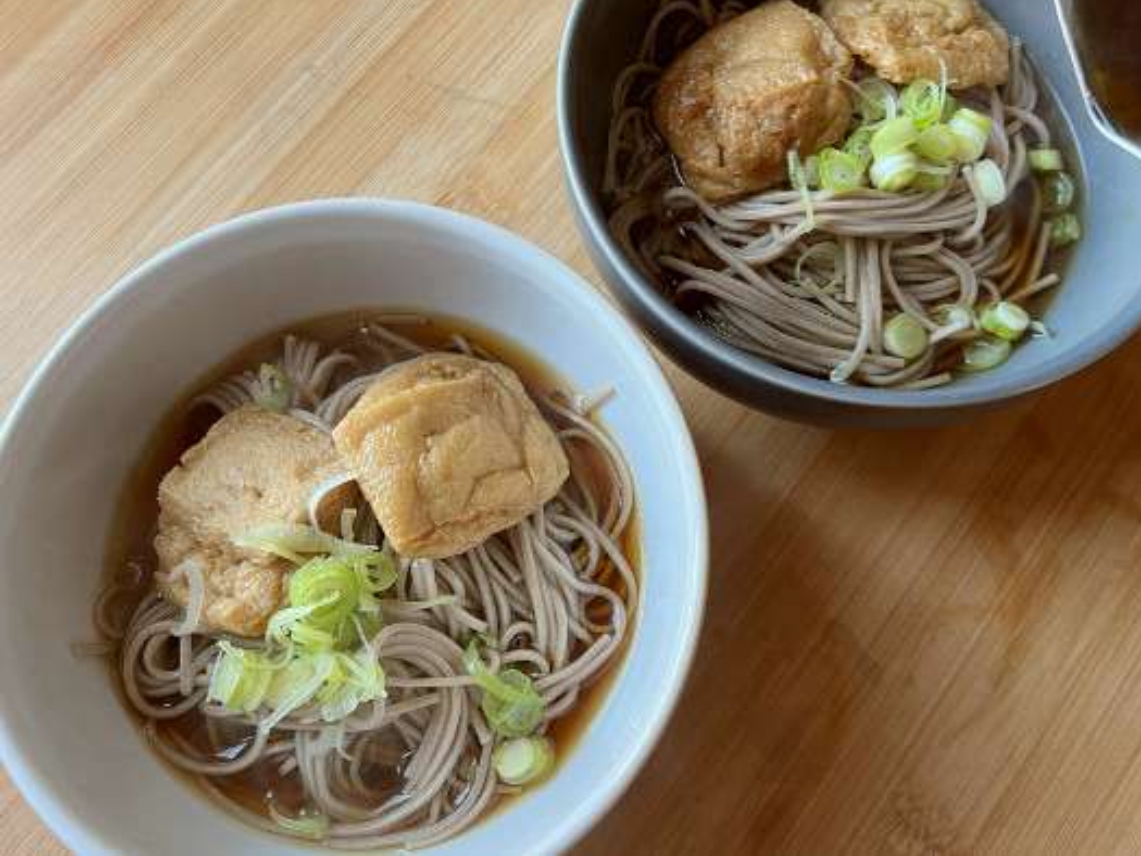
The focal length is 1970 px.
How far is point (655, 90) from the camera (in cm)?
55.1
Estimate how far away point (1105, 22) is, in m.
0.50
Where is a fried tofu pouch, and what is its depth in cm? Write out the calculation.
Pixel: (753, 98)
Edges: (679, 164), (831, 33)
Size in pixels = √((831 - 679)² + (164 - 33)²) = 201 px
True size ≈ 5.4 cm
Depth = focal length × true size / size in pixels = 1970 × 5.4 / 201 = 52.9 cm
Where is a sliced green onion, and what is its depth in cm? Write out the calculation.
Pixel: (505, 696)
Edges: (466, 648), (531, 731)
Size in pixels = √((531 - 466)² + (731 - 648)²) = 105 px
True size ≈ 2.6 cm
Depth = focal length × true size / size in pixels = 1970 × 2.6 / 105 = 48.8 cm
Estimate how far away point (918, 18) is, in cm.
54.7
